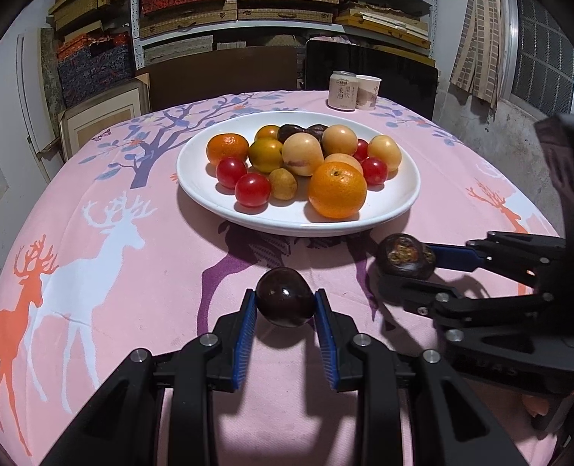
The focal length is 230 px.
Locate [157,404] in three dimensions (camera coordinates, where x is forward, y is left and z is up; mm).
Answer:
(53, 44, -58)

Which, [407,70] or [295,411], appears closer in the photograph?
[295,411]

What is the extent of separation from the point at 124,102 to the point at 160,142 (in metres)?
1.035

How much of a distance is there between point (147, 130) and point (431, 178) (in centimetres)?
50.9

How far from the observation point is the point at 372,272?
0.544 feet

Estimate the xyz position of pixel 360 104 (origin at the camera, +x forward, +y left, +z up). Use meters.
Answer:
(0.481, -0.177, 0.313)

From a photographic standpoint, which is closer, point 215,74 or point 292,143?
point 292,143

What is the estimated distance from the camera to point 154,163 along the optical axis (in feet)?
0.905

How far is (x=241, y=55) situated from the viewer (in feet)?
3.188

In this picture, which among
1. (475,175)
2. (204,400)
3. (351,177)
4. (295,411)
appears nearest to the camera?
(204,400)

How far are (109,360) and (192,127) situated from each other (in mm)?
400

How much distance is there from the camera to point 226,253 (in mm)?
173

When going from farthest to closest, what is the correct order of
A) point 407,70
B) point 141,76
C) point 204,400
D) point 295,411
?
point 407,70
point 141,76
point 295,411
point 204,400

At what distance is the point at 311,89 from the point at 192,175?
1.186 m

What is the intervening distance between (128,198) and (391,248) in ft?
0.884

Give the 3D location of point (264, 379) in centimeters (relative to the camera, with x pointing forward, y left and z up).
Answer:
(11.1, 1.2, -8.1)

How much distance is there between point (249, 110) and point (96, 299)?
1.421 ft

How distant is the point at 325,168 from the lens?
0.172 meters

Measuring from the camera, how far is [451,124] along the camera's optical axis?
4.072 ft

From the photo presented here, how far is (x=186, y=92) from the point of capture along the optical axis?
39.76 inches

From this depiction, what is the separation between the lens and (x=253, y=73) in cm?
105.1

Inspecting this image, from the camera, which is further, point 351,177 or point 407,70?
point 407,70

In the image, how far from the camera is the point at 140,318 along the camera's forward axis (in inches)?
5.06
